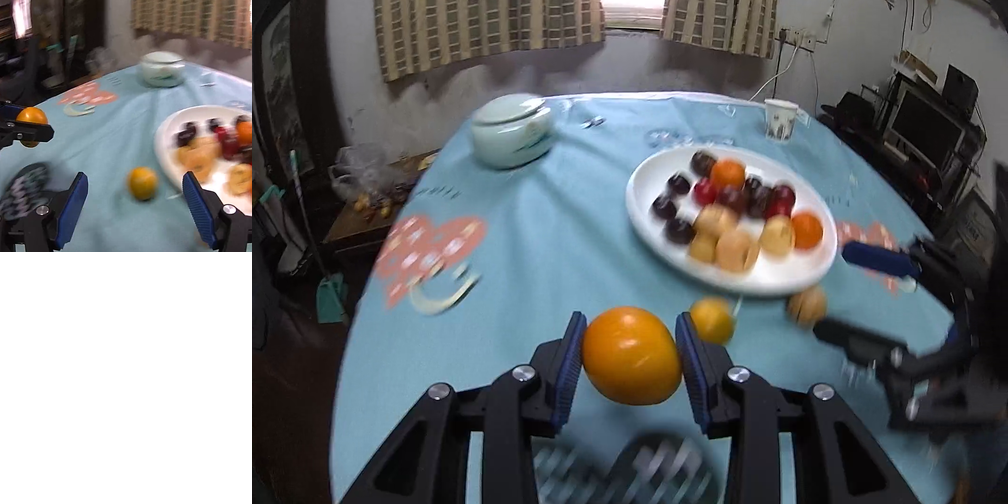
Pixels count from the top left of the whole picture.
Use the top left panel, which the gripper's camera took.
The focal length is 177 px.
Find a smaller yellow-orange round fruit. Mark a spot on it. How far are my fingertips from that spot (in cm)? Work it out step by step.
Where the fingertips would meet: at (138, 178), depth ≈ 12.9 cm
Smaller yellow-orange round fruit: at (143, 183), depth ≈ 20.5 cm
Ahead = object depth − fingertip depth = 20.5 − 12.9 = 7.6 cm
Right of the fingertips ≈ 0.7 cm
Down from the fingertips ≈ 2.7 cm
Total distance = √(ahead² + right² + down²) = √(7.6² + 0.7² + 2.7²) = 8.1 cm
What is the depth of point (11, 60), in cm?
266.0
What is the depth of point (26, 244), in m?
0.049
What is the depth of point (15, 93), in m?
1.634
